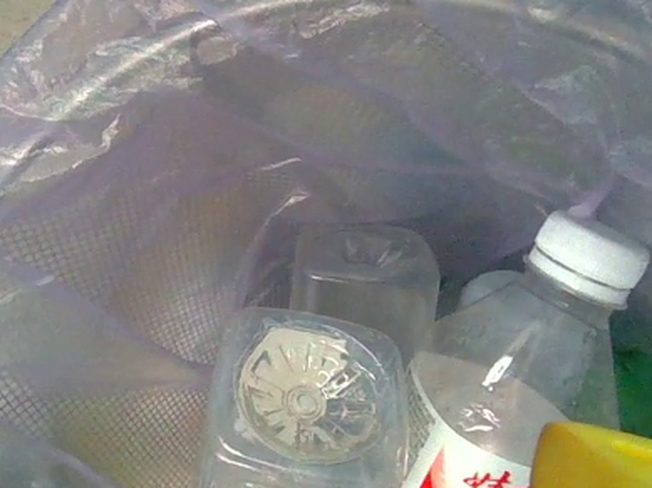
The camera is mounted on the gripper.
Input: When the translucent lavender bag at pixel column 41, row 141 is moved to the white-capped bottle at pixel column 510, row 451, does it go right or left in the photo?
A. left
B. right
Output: B.
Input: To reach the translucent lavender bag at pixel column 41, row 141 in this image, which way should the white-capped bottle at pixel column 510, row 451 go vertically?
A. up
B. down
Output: A.
